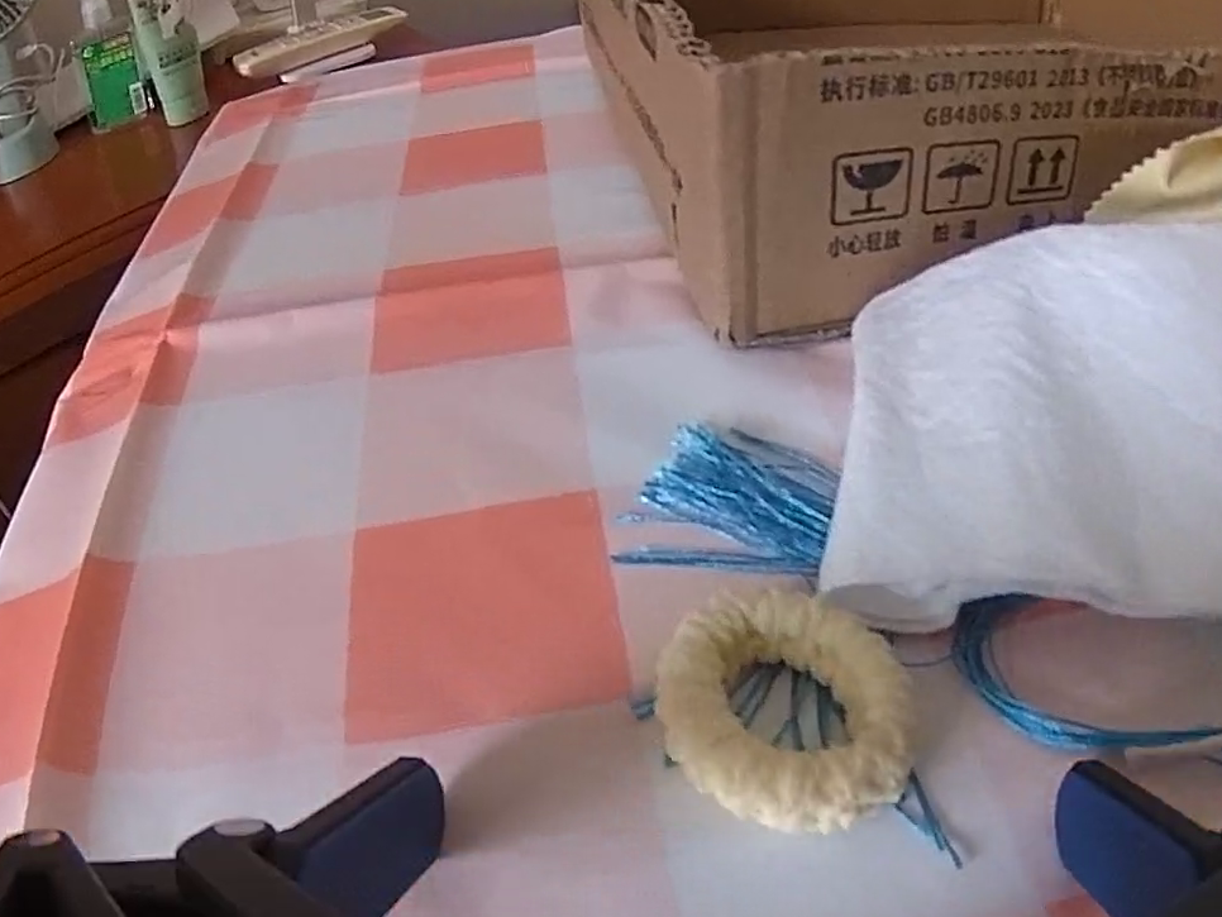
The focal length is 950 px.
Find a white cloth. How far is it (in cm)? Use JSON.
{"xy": [1082, 411], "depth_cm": 18.1}
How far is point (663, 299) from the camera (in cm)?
25.5
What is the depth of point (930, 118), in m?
0.20
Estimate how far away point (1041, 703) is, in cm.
16.7
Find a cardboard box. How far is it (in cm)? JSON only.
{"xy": [843, 103], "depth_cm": 19.2}
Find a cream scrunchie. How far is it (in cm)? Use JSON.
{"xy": [779, 788], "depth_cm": 14.7}
